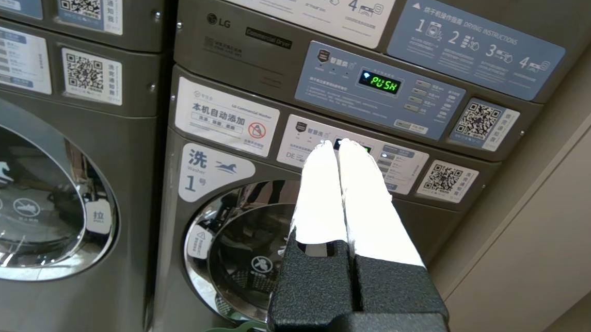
(1) From this vantage point, how far off is the point at <42, 133>? Round it. Say it as you would aloud.
Solution: Seventy centimetres.
(2) Which is farther away in this picture, the point at <427, 227> or the point at <113, 36>?
Solution: The point at <427, 227>.
(3) what depth is the point at <81, 322> at
Round it. Say it as you would aloud.
Solution: One hundred five centimetres.
(4) How far does the camera sit from the point at <101, 310>? Round it. Say it as you would aloud.
Solution: One hundred two centimetres.
(5) what depth is the point at <562, 123> at
Round it. Say it as you would aloud.
Solution: Sixty-two centimetres.
(6) How far apart, point to point, are the point at <101, 310> and the point at <64, 120>? Round it. Say it as you would aloud.
Solution: Sixty-three centimetres.
